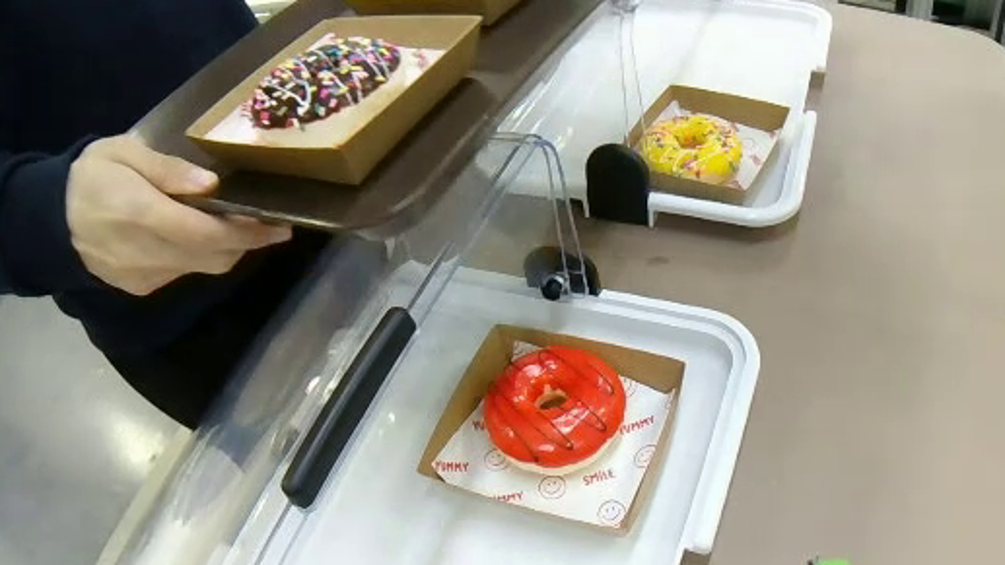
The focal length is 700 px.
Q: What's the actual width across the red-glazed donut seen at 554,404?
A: Approximately 9.0 cm
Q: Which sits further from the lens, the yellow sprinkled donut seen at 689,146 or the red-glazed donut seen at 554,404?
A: The yellow sprinkled donut
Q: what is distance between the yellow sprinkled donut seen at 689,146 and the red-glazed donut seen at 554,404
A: Approximately 30.4 cm
